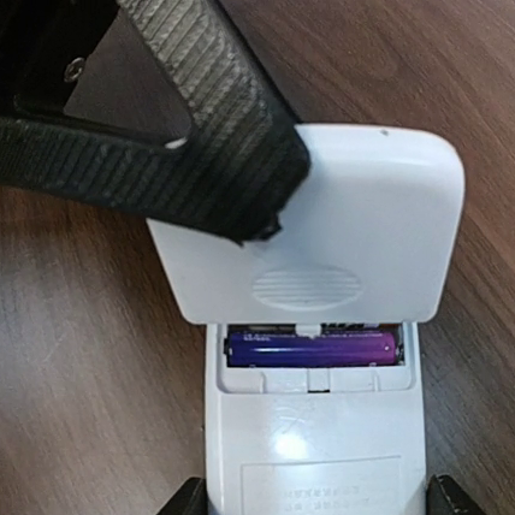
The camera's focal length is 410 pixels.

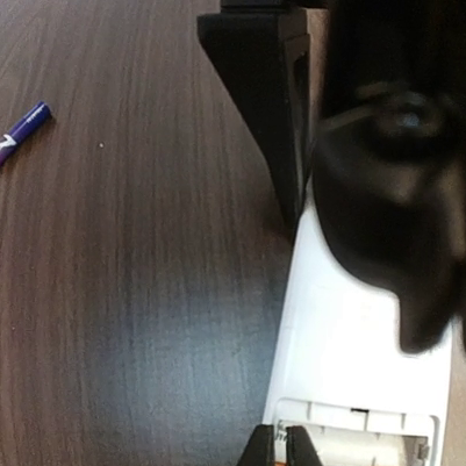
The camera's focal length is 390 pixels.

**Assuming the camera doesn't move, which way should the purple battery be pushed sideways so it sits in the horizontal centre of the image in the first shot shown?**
left

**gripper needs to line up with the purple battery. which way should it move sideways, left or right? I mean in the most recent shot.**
left

